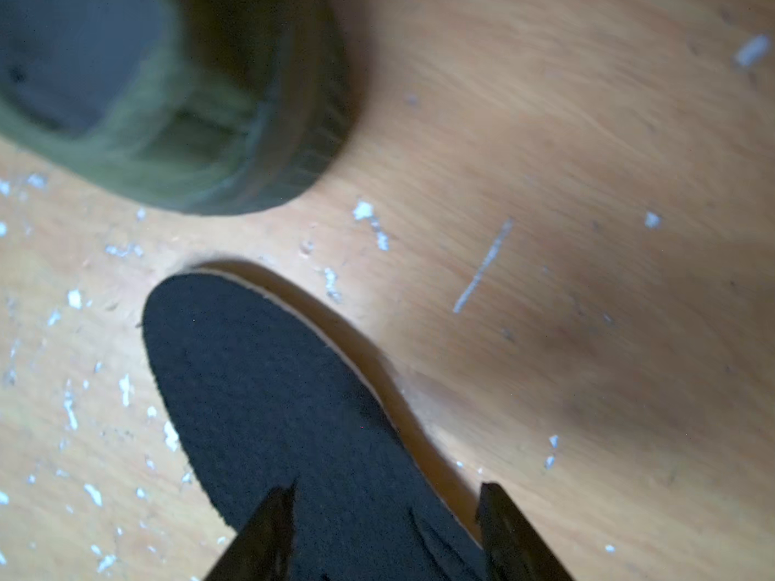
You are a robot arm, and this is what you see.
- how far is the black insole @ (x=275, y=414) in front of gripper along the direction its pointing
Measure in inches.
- 1.5 inches from the fingertips.
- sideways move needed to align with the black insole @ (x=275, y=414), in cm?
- From here, 3.6 centimetres to the left.
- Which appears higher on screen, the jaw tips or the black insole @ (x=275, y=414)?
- The black insole @ (x=275, y=414) is higher in the image.
